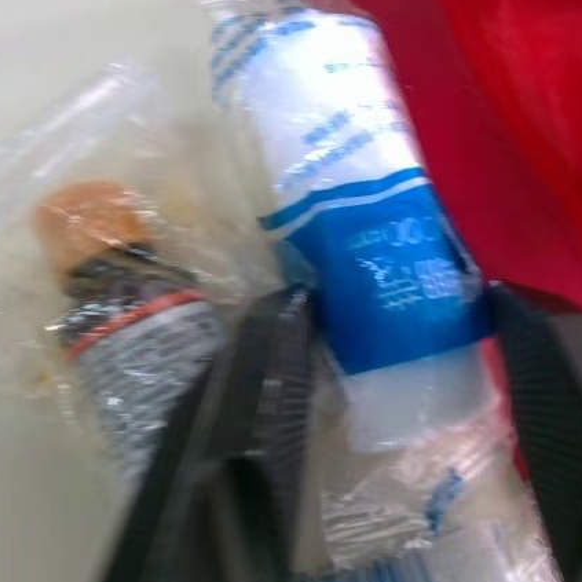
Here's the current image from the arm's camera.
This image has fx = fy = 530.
the orange cap physical width = 0.020 m.
the orange cap observed depth = 0.108 m.
